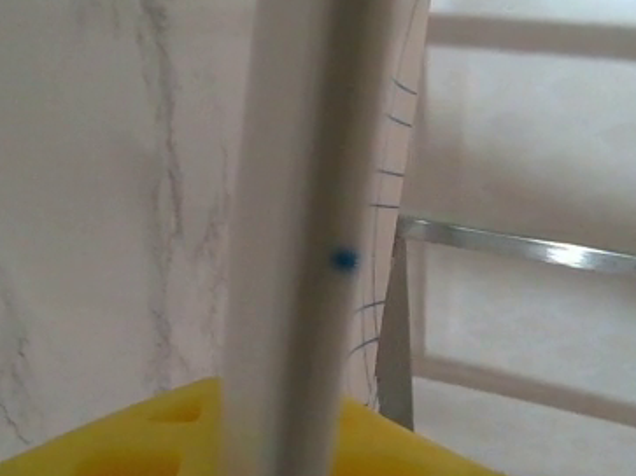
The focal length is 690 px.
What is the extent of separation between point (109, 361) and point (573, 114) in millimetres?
353

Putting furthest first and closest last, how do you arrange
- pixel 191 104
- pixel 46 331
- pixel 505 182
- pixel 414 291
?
1. pixel 414 291
2. pixel 505 182
3. pixel 191 104
4. pixel 46 331

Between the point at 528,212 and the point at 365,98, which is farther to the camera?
the point at 528,212

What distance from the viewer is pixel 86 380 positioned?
9.36 inches

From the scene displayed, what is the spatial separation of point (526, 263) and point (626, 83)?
7.42 inches

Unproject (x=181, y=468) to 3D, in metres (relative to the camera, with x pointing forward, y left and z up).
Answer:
(0.069, 0.014, -0.023)

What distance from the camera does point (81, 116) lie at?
21.1 cm

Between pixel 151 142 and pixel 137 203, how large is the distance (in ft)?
0.079

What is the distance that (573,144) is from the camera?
19.17 inches

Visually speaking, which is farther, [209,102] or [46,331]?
[209,102]

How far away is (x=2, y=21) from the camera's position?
0.171 m

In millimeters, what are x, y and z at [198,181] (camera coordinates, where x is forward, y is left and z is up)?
(302, 53, 25)

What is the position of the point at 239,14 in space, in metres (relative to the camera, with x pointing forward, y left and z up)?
(0.314, 0.037, 0.104)

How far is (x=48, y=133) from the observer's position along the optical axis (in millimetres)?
196

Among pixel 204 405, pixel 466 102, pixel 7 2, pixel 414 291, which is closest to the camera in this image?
pixel 204 405

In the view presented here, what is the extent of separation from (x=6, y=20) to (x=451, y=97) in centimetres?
36.4

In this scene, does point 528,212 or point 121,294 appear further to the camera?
point 528,212

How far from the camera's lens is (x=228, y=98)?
0.317 metres

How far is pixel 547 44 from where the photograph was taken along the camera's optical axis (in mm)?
438

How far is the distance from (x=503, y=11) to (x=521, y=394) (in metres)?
0.433

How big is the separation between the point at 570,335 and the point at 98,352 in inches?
19.64

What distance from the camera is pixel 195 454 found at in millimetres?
71

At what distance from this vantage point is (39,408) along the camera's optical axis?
21.4 centimetres
